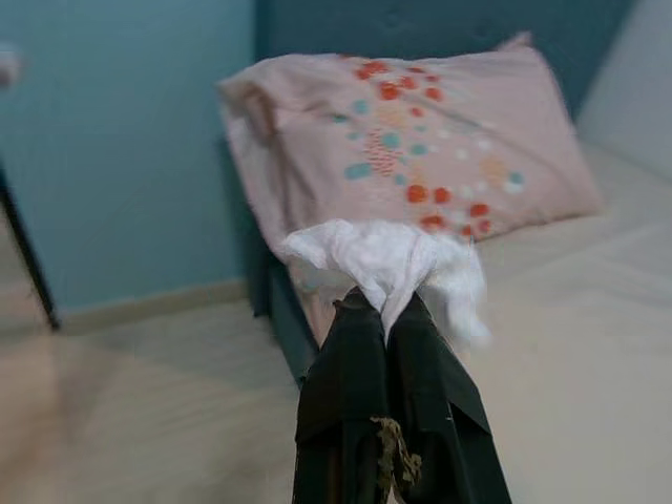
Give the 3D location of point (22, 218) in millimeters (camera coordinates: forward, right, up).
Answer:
(799, -588, 51)

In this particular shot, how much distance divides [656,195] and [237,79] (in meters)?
0.904

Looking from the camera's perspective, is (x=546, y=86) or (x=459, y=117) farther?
(x=546, y=86)

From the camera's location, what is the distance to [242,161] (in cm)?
72.9

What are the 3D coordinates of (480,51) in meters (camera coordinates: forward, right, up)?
(0.869, 0.297, 0.397)

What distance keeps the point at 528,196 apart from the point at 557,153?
0.116 metres

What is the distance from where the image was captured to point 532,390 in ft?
1.603

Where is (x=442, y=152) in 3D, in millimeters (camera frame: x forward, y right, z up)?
(647, 163, 142)

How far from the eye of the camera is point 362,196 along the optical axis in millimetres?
596

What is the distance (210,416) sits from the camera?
35.99 inches

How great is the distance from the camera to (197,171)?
86.3cm

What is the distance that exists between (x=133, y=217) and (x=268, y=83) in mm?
425

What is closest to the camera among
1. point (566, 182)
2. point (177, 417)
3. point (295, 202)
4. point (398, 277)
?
point (398, 277)

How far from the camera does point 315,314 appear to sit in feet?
2.265

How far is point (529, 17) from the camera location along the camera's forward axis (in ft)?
2.853

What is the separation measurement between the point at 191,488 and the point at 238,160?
620mm

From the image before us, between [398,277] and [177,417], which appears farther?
[177,417]

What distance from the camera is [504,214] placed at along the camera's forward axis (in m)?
0.706

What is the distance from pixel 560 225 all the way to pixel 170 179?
0.760 meters

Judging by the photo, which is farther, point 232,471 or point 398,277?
point 232,471

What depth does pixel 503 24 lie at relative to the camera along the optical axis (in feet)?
2.807

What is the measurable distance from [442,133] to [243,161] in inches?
13.08

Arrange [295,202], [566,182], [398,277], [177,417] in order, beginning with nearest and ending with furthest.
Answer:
[398,277] → [295,202] → [566,182] → [177,417]
